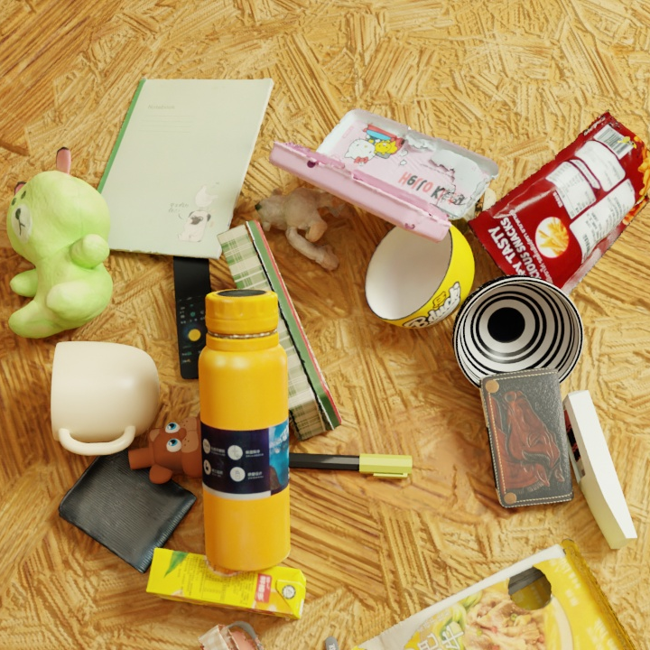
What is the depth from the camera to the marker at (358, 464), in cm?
80.1
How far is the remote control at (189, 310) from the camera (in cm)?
88.9
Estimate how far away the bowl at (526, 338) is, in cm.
80.9
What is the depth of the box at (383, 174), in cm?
83.0
